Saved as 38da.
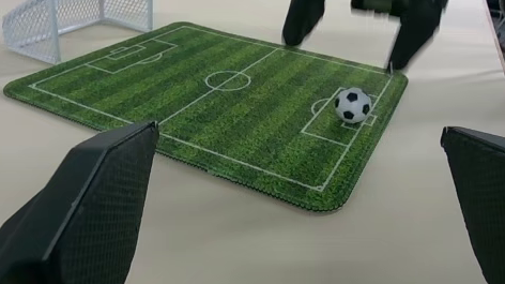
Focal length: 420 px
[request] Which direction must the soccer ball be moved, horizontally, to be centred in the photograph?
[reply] Left.
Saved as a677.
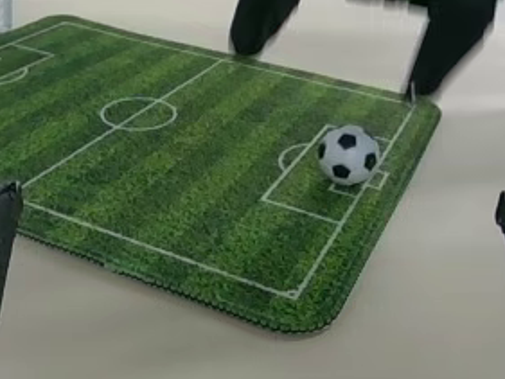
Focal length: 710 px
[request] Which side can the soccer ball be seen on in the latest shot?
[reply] Right.
